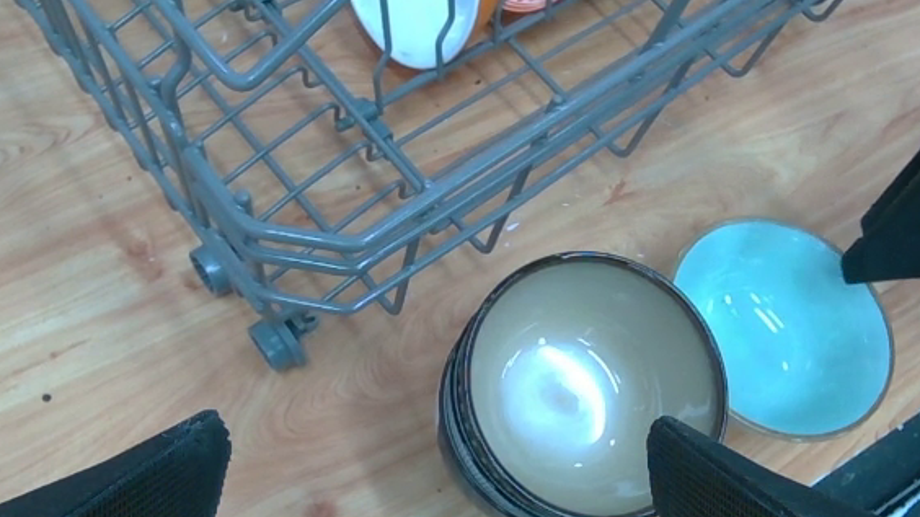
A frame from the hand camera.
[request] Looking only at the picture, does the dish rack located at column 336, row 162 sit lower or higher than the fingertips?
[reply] higher
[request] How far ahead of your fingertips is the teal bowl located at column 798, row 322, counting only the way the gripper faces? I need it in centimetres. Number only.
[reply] 17.1
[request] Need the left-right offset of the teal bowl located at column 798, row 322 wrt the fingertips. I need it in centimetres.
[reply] right 19.2
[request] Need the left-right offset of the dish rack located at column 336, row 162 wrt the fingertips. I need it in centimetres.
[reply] left 6.4
